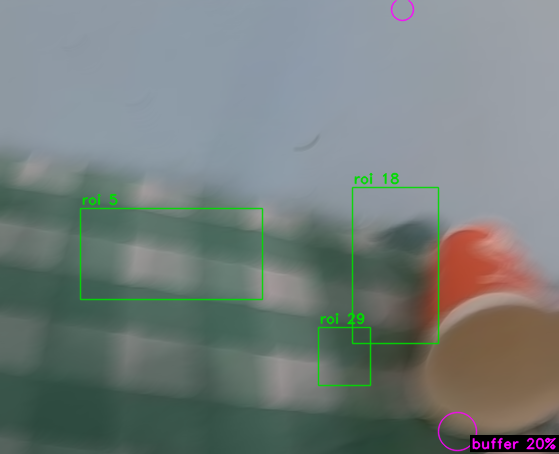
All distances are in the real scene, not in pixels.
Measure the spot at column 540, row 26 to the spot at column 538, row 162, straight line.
Approximately 10 centimeters.
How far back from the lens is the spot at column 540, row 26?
The depth is 27 centimeters.
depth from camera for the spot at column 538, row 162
Depth: 34 centimeters.
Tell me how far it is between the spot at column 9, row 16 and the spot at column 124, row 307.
Roughly 17 centimeters.
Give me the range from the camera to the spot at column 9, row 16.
Approximately 25 centimeters.
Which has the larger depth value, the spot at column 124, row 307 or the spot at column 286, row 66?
The spot at column 286, row 66, by depth.
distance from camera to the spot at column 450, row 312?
Somewhere near 24 centimeters.
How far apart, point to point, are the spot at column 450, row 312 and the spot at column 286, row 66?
I'd say 16 centimeters.
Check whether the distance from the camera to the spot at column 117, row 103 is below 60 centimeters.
Yes.
